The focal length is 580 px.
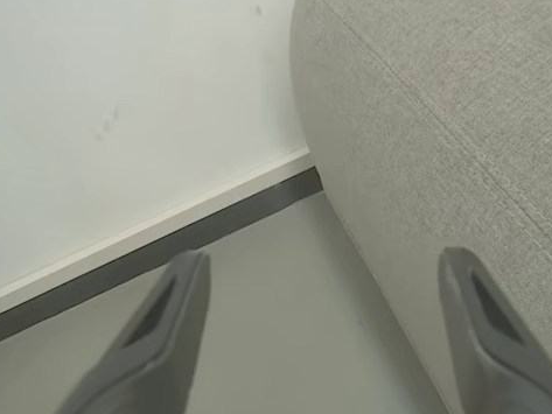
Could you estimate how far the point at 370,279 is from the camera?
658 mm

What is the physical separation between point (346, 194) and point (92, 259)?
16.81 inches

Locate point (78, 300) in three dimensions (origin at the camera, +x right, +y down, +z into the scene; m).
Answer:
(-0.262, 0.126, 0.787)

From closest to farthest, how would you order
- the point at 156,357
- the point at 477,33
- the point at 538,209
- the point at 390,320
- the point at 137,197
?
the point at 156,357, the point at 538,209, the point at 477,33, the point at 390,320, the point at 137,197

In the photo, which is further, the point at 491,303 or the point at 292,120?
the point at 292,120

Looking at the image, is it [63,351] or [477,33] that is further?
[63,351]

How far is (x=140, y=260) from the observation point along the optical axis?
779mm

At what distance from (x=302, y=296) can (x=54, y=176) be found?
1.043ft

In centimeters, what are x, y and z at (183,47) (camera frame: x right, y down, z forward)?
(-9.8, -17.2, 64.6)

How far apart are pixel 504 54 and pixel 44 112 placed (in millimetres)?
511

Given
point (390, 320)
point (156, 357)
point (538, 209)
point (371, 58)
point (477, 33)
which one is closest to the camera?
point (156, 357)

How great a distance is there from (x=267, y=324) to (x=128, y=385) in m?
0.587

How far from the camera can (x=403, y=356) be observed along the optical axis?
1.878 ft

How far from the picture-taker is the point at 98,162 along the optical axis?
69.5 centimetres

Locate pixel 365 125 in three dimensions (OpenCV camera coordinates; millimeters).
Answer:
(58, -53, 368)

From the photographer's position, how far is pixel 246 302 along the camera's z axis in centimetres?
69.7

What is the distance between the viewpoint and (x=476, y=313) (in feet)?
0.319

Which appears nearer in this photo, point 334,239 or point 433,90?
point 433,90

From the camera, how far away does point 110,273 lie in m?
0.780

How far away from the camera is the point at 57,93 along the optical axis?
2.102 ft

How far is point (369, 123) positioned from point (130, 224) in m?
0.462

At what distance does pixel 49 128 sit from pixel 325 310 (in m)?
0.364

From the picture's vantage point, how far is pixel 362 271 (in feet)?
2.194
